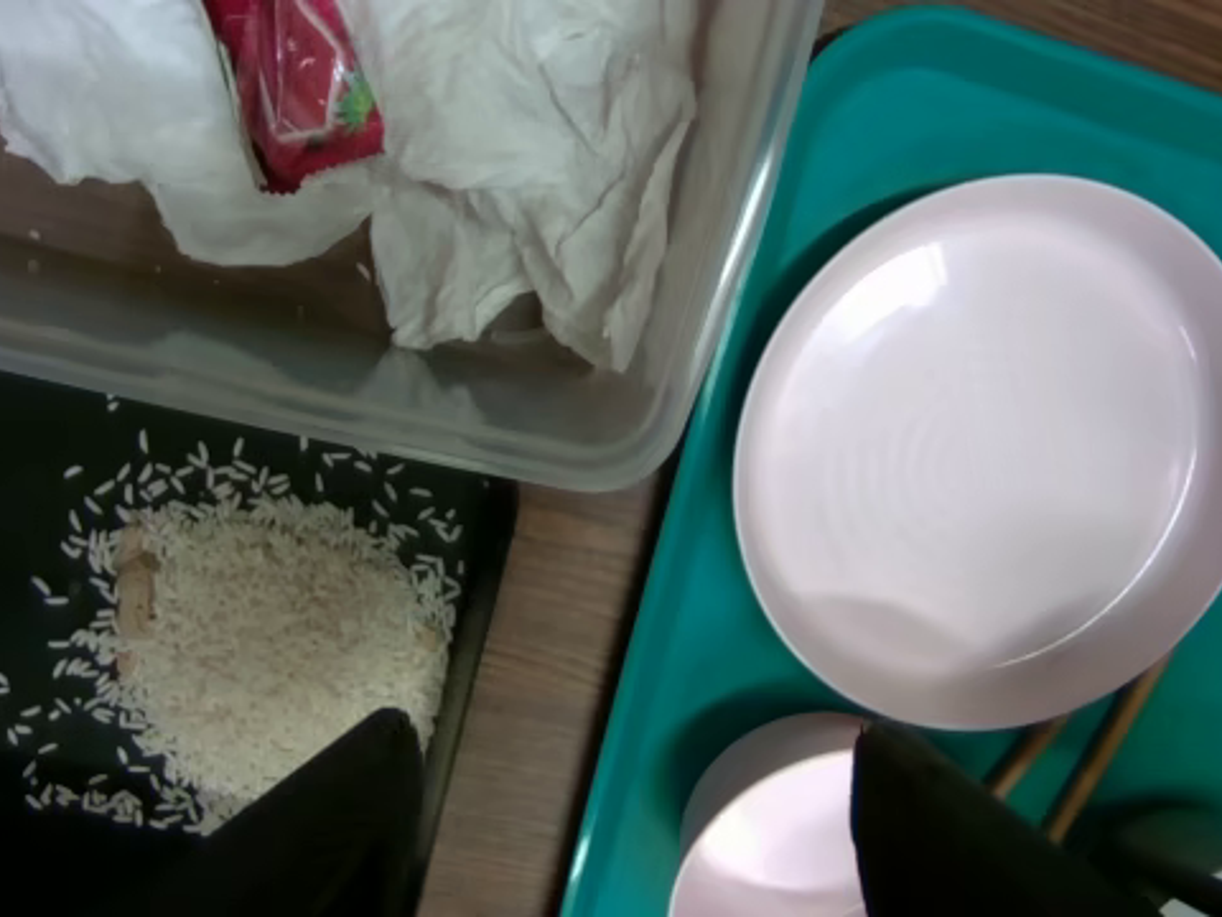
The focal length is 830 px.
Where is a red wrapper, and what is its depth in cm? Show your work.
Pixel: (314, 123)
Edges: (241, 98), (354, 60)
Apparent span = √((354 − 241)² + (98 − 60)²) = 119 px
Actual span ≈ 3.2 cm
Distance from the camera = focal length × actual span ÷ apparent span = 830 × 3.2 ÷ 119 = 22.3 cm
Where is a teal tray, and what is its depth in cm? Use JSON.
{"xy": [953, 100], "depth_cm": 26.5}
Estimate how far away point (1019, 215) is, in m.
0.266
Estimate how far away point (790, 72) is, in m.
0.167
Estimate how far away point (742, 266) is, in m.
0.176
